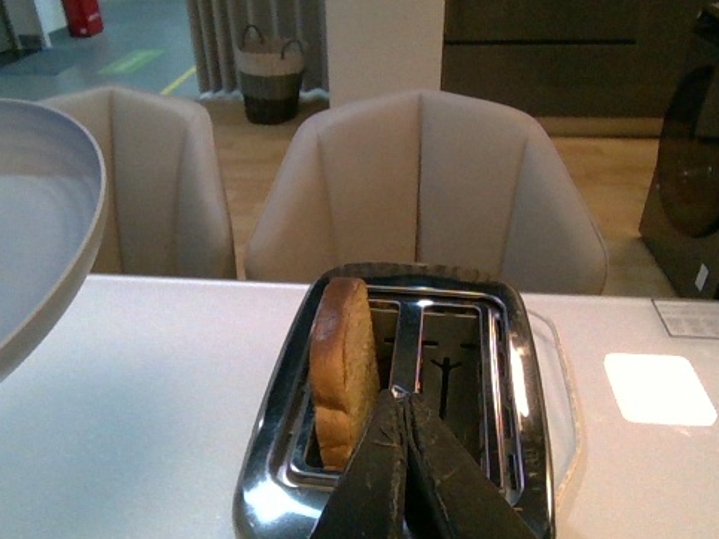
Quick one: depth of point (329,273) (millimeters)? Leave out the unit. 438
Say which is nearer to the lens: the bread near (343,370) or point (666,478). bread near (343,370)
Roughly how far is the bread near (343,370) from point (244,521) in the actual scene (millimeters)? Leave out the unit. 85
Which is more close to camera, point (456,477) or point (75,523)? point (456,477)
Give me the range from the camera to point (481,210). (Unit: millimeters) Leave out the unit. 893
